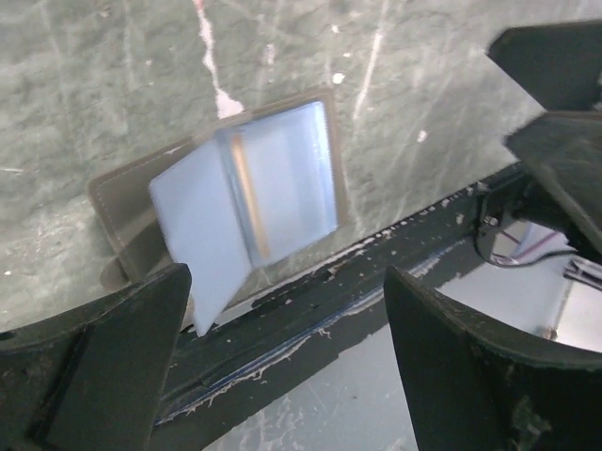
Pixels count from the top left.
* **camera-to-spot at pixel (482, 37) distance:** 30.7 centimetres
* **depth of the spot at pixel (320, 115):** 23.2 centimetres
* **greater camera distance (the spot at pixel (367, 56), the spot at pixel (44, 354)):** the spot at pixel (367, 56)
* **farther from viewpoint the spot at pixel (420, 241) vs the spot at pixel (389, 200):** the spot at pixel (420, 241)
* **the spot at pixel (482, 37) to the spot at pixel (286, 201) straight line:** 22.7 centimetres
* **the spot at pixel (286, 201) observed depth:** 24.0 centimetres
